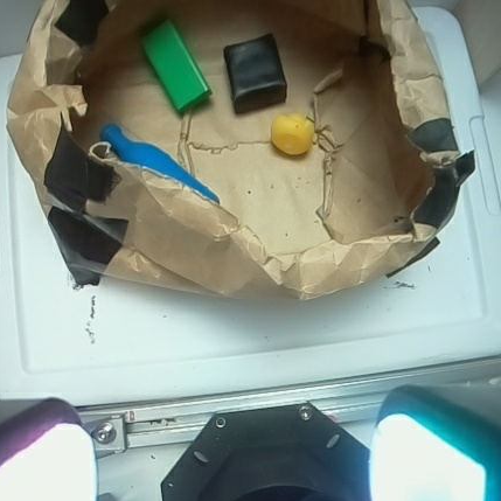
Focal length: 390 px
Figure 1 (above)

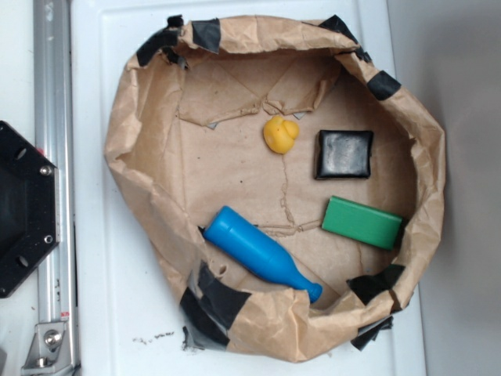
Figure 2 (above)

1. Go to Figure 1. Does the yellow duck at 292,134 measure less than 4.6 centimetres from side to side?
yes
